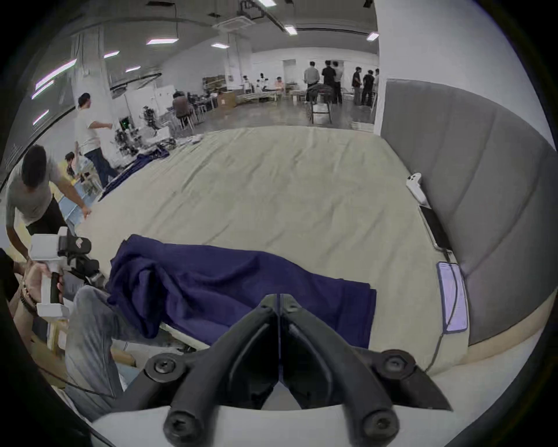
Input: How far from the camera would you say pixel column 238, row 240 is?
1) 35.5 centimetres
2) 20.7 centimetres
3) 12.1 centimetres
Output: 1)
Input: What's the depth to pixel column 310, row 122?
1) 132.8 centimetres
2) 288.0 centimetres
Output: 2)
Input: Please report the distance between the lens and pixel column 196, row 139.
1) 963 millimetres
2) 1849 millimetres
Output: 1)
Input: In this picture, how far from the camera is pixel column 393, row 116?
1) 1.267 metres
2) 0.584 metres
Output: 2)
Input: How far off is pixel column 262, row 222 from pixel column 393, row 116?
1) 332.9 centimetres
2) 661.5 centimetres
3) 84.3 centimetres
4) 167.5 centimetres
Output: 3)
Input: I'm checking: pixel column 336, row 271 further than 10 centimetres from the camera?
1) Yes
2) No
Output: 1)
